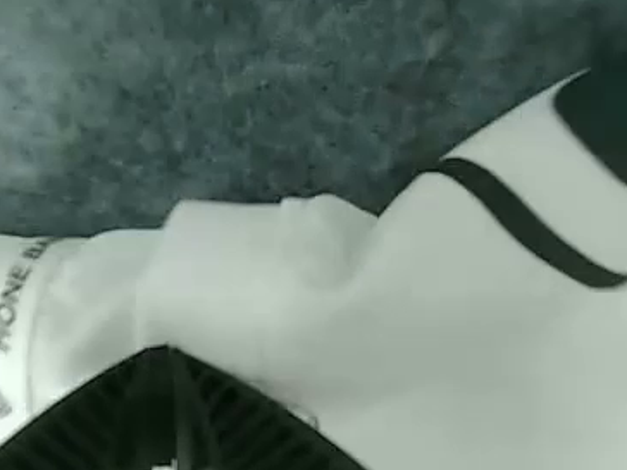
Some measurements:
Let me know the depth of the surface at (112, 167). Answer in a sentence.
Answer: The depth is 141 millimeters.
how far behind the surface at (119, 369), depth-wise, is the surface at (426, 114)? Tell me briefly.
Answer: by 27 millimeters
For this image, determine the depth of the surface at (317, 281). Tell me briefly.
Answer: Depth: 126 millimeters.
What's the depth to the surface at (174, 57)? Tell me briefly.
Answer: About 138 millimeters from the camera.
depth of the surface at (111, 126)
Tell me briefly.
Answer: Maybe 140 millimeters.
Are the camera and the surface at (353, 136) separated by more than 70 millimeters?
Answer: yes
